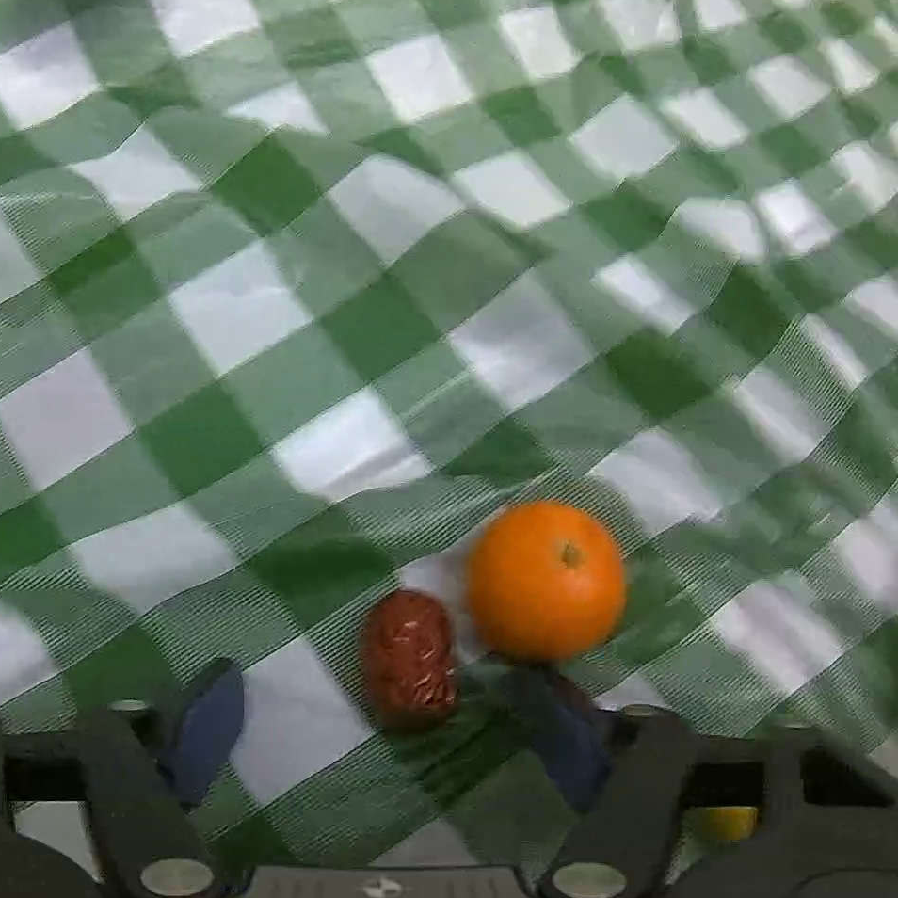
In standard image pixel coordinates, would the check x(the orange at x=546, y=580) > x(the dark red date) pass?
yes
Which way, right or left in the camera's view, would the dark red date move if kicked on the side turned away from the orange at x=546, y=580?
right
